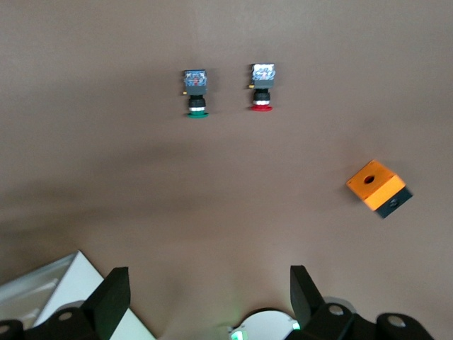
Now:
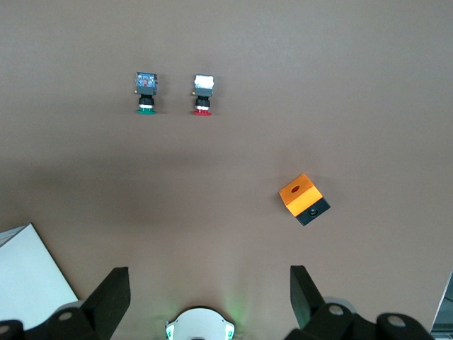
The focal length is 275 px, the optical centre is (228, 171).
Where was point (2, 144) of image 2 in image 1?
[38, 170]
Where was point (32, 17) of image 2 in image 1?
[53, 20]
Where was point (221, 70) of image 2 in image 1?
[280, 55]
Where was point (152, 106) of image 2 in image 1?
[204, 108]
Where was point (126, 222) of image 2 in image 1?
[182, 235]
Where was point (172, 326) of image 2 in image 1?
[238, 332]
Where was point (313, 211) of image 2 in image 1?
[393, 202]
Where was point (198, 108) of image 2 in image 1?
[257, 103]
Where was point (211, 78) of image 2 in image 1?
[271, 66]
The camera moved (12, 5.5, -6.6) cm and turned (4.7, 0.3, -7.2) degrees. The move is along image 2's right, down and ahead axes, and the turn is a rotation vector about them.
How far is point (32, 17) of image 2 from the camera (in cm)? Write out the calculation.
Match in image 1: (53, 20)
Lens distortion: small
Corrected for the turn = (53, 20) rotated by (-4.7, -0.3, 7.2) degrees = (77, 28)
Disparity in x = 77 - 32 = 45 px
Pixels from centre = 77 - 228 = -151 px
Depth = (focal length * move right - pixels from centre * move ahead) / disparity = (275 * 12 - (-151) * (-6.6)) / 45 = (3300 - 996.6) / 45 = 2303.4 / 45 = 51.2 cm
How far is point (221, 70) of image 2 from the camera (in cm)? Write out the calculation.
Match in image 1: (280, 55)
Lens distortion: small
Corrected for the turn = (280, 55) rotated by (-4.7, -0.3, 7.2) degrees = (289, 88)
Disparity in x = 289 - 221 = 68 px
Pixels from centre = 289 - 228 = 61 px
Depth = (focal length * move right - pixels from centre * move ahead) / disparity = (275 * 12 - 61 * (-6.6)) / 68 = (3300 - (-402.6)) / 68 = 3702.6 / 68 = 54.4 cm
